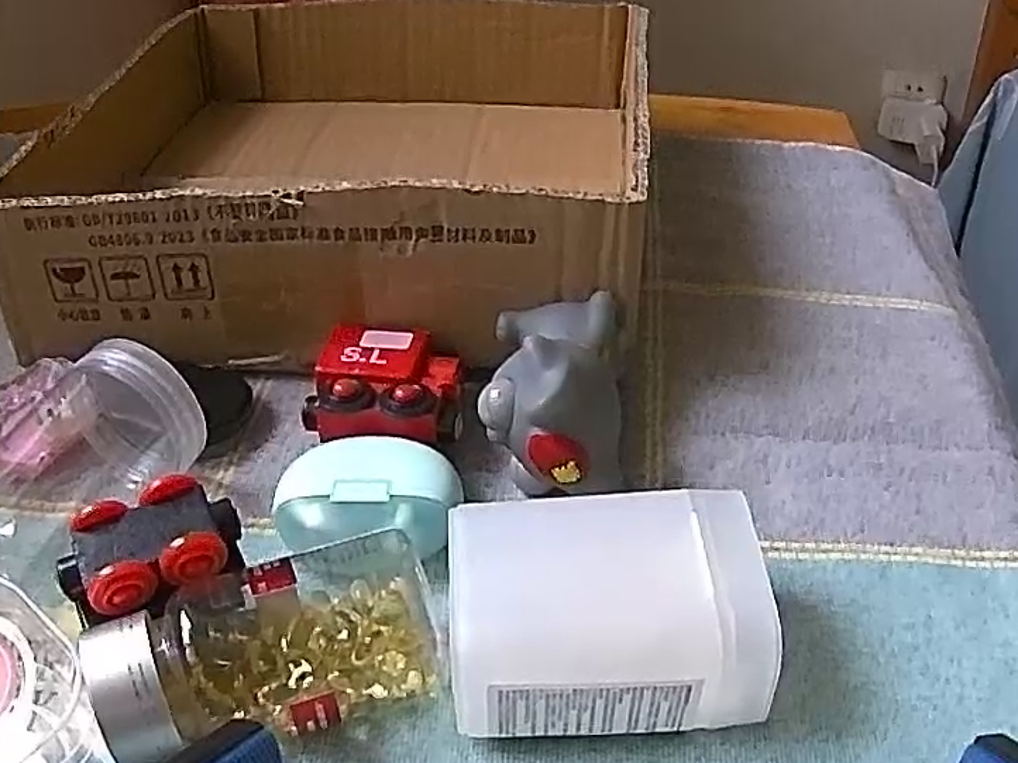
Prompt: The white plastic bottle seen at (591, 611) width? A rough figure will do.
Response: ~8 cm.

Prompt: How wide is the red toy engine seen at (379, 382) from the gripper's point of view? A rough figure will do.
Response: ~5 cm.

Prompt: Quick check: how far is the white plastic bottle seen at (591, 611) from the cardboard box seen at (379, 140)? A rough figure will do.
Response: ~34 cm.

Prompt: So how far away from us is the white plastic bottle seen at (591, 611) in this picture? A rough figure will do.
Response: ~26 cm.

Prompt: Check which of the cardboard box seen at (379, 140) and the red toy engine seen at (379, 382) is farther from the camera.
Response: The cardboard box.

